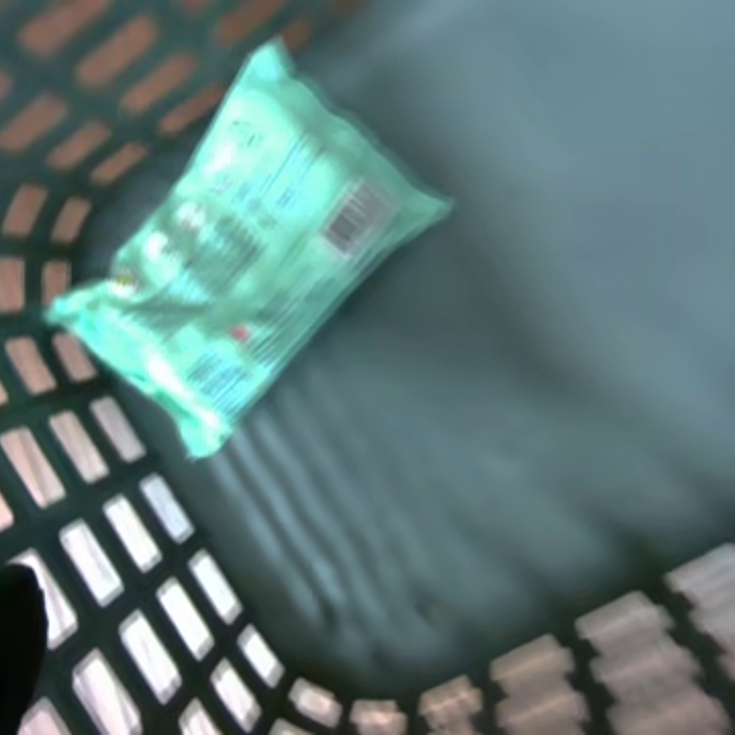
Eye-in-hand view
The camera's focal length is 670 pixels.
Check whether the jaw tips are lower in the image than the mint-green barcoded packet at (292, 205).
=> Yes.
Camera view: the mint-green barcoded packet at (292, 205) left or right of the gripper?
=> Left, no doubt.
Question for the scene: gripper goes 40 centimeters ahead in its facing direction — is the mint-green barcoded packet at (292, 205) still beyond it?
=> No.
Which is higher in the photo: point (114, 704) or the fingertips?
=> The fingertips are higher in the photo.
